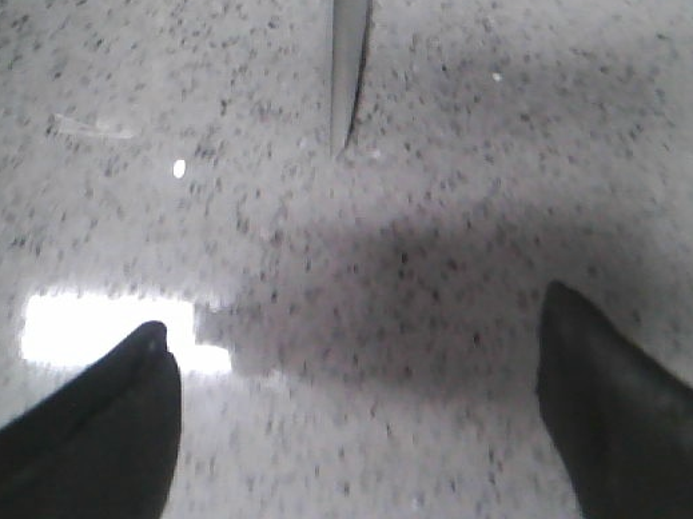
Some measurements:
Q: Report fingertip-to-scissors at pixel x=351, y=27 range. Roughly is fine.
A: 5 inches
